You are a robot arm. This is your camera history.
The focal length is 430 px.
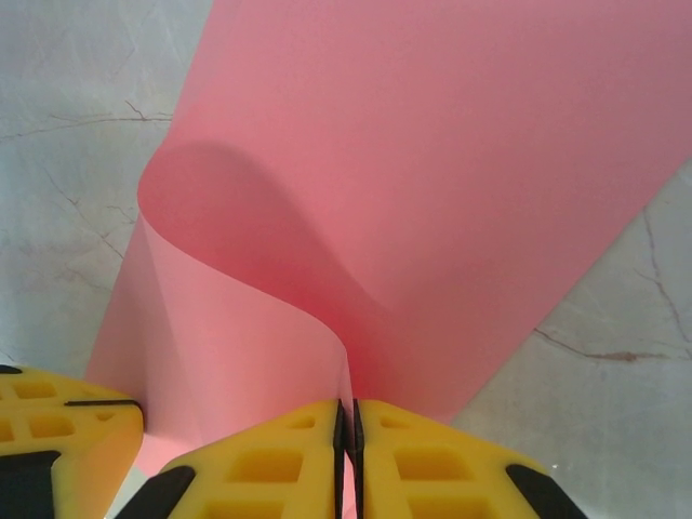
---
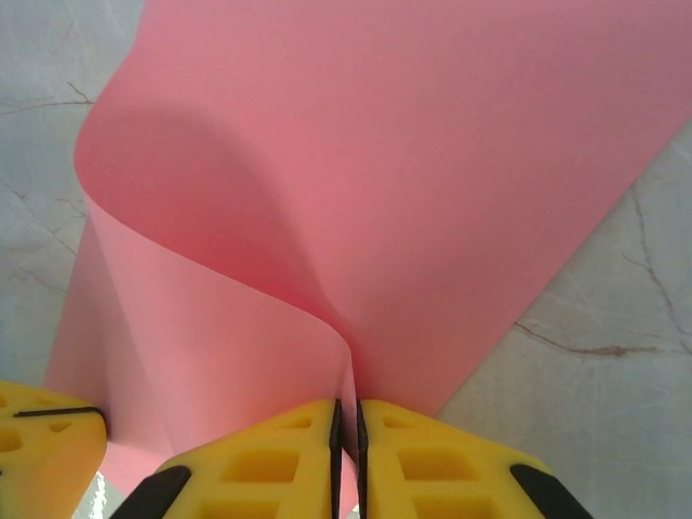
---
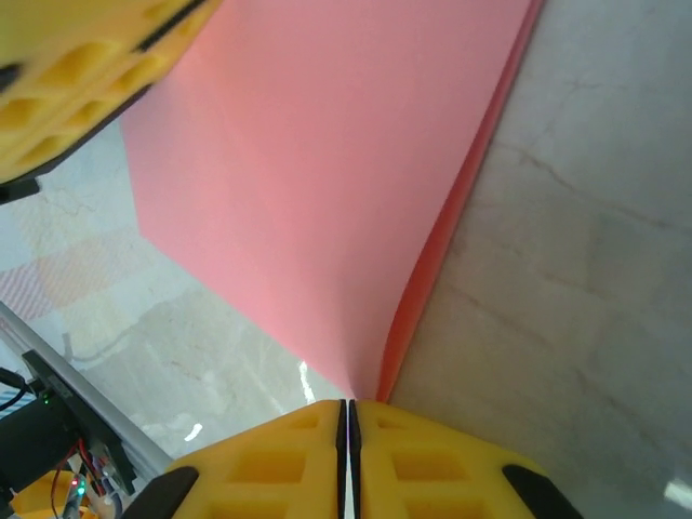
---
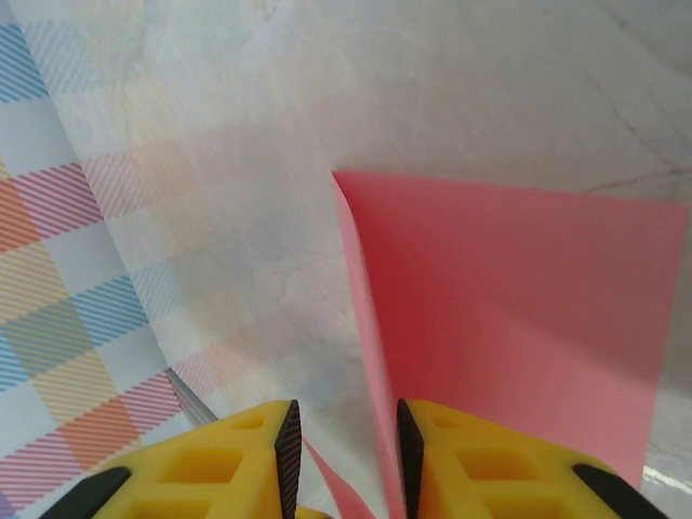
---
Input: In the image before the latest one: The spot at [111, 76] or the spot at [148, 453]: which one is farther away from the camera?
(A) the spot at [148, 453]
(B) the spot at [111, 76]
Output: A
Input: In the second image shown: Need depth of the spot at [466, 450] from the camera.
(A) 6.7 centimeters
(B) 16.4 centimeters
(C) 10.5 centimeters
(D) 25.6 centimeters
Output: A
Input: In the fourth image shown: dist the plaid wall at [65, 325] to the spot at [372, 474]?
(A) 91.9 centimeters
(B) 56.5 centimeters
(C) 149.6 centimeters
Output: B
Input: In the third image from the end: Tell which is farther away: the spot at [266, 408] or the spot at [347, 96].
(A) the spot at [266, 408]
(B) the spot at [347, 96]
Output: A
